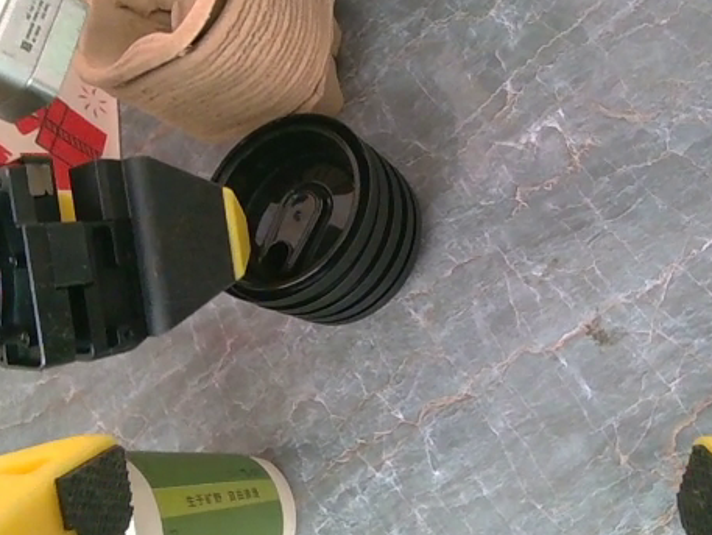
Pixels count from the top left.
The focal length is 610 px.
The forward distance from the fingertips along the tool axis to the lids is 17.9 centimetres.
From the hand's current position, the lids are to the left.
